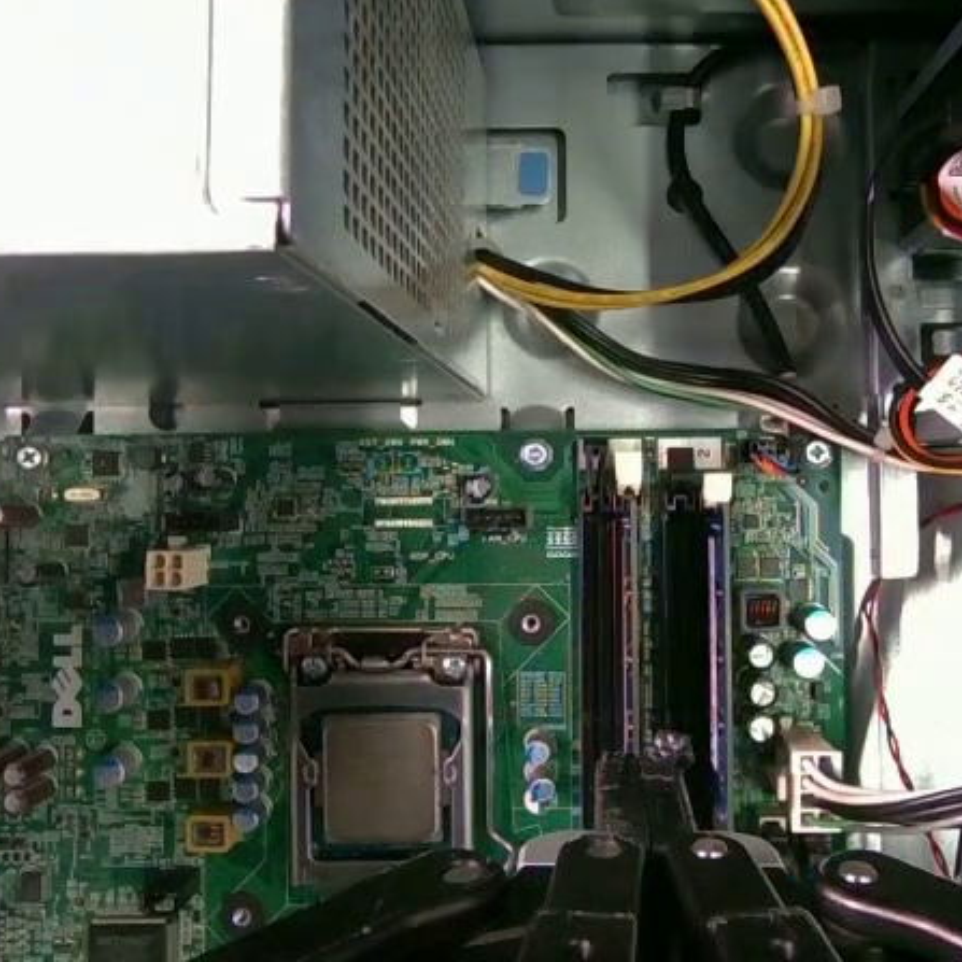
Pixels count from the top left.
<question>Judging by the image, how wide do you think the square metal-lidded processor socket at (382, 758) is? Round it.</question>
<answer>Around 1 inch</answer>
